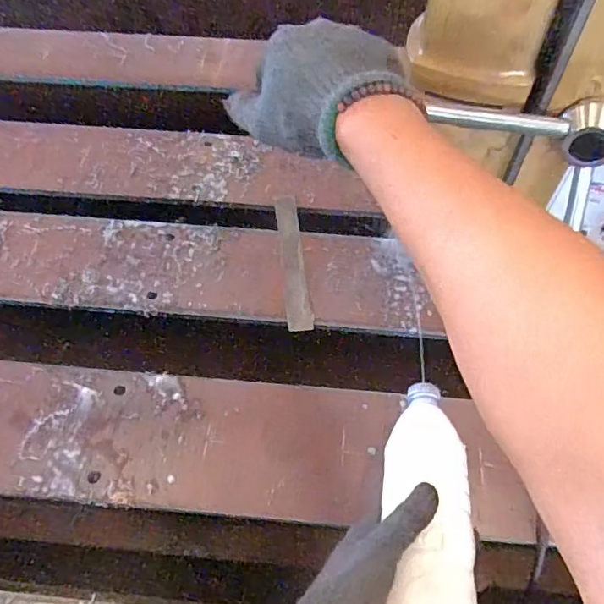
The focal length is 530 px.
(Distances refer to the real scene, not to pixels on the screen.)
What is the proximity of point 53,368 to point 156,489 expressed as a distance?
0.200 metres

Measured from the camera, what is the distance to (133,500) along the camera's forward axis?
1.812 feet

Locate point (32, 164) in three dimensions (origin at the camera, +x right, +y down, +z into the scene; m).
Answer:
(-0.419, -0.214, 0.817)

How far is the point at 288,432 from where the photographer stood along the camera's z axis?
59.1 centimetres

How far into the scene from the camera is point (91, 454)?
576 mm

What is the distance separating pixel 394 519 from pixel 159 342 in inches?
14.13

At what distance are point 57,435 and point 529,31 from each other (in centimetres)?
60.2

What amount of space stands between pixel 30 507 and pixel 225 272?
1.145 ft

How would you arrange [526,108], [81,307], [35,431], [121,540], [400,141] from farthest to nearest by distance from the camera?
[81,307] → [35,431] → [121,540] → [526,108] → [400,141]

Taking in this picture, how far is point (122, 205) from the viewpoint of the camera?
77.3 cm

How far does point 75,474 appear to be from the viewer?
564mm

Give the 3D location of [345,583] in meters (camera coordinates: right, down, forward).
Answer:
(0.033, 0.213, 0.399)

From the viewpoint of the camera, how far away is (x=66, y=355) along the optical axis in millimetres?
639

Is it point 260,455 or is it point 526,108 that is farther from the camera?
point 260,455

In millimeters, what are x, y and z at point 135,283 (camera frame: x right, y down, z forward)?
(-221, -24, 700)

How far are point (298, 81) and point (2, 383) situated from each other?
1.674 ft

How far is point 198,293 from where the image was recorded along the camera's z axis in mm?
686

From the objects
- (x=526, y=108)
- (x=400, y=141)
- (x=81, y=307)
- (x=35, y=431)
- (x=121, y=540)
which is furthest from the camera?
(x=81, y=307)

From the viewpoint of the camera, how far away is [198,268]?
0.708 metres

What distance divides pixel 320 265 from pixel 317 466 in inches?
10.58

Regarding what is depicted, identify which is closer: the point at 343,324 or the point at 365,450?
the point at 365,450

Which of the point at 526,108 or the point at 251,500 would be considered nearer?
the point at 526,108

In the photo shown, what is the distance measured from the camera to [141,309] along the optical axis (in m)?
0.672
